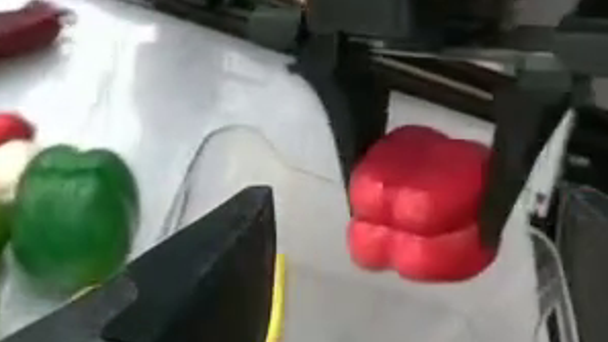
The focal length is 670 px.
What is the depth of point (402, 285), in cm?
52.2
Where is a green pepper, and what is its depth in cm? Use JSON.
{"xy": [74, 199], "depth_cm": 37.8}
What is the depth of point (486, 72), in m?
0.748
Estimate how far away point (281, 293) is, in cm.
46.0
